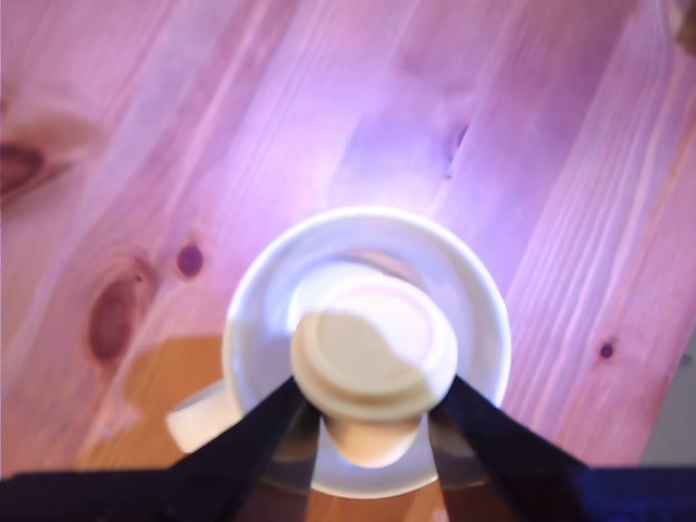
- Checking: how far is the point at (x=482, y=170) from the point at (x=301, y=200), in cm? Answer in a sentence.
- The distance separating the point at (x=482, y=170) and the point at (x=301, y=200) is roughly 8.4 centimetres.
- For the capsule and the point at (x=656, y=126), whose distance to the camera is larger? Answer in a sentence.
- For the capsule versus the point at (x=656, y=126), the deeper object is the point at (x=656, y=126).
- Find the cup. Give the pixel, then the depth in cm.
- (x=479, y=291), 14.8 centimetres
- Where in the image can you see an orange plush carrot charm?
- There isn't an orange plush carrot charm in this view.
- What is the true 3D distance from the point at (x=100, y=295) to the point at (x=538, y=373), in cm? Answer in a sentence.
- The point at (x=538, y=373) lies at a distance from the point at (x=100, y=295) of about 19.7 centimetres.
